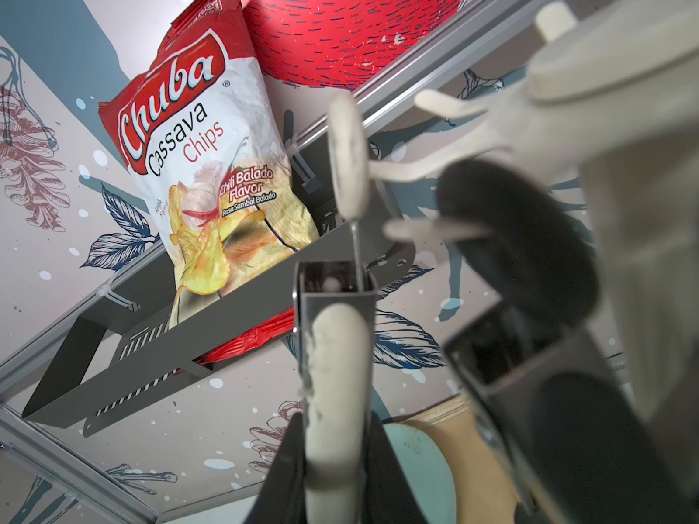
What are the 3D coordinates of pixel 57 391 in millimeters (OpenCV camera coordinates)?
(-312, 129, 295)

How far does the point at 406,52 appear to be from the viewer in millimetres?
244

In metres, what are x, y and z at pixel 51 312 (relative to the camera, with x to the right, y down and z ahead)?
(-0.469, 0.075, 0.433)

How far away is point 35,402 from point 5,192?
26.4cm

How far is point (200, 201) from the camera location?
0.771ft

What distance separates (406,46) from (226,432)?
0.627 metres

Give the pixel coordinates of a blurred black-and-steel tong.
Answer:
(513, 253)

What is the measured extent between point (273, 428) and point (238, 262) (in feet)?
1.447

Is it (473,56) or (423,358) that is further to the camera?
(423,358)

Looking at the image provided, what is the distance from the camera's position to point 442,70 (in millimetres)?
237

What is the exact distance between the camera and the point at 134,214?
14.56 inches

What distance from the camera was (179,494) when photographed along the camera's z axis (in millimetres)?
620

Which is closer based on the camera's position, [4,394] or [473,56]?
[473,56]

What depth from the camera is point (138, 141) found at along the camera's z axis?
0.248m

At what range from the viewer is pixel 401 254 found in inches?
8.02

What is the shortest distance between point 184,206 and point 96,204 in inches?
9.16

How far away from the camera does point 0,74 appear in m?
0.295

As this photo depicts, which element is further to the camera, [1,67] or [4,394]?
[4,394]
